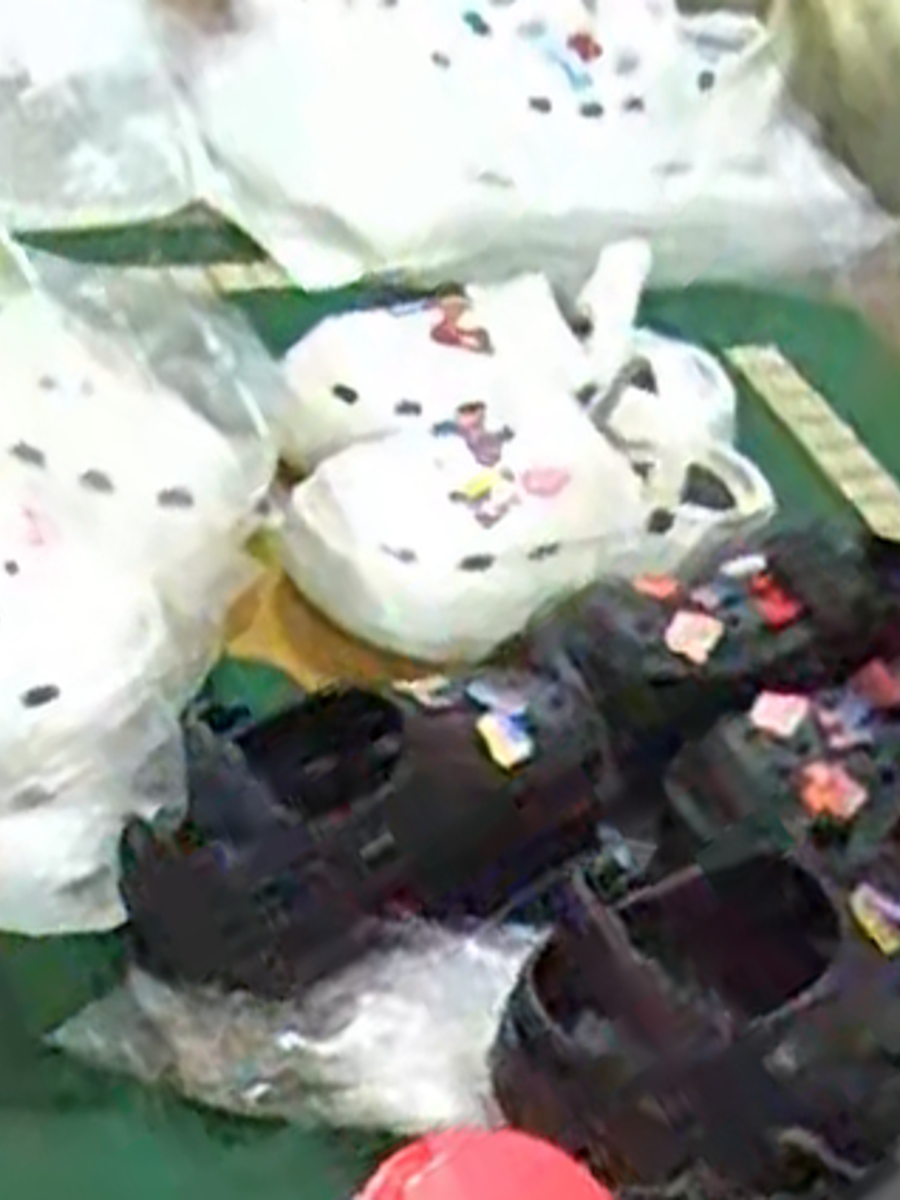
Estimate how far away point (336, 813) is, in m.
0.852
